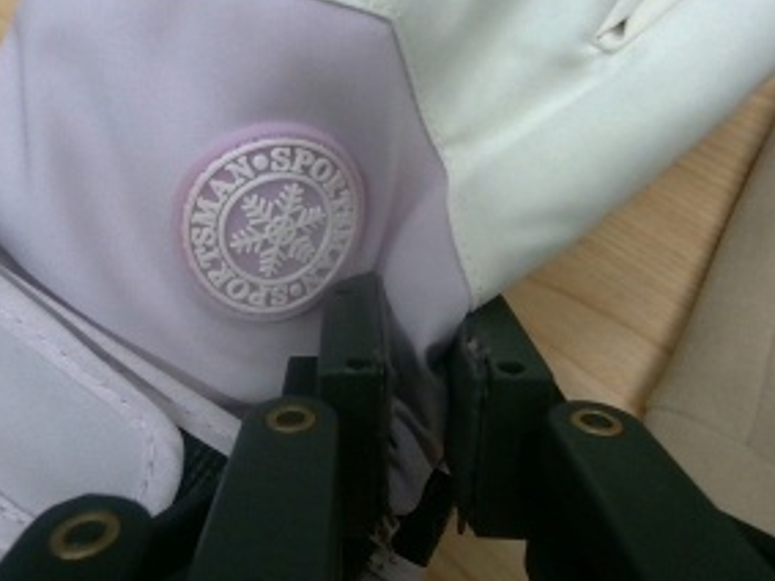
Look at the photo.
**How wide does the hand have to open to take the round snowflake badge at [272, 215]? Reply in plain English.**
Somewhere near 26 mm.

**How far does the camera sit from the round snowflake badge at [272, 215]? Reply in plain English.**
82 mm, roughly.

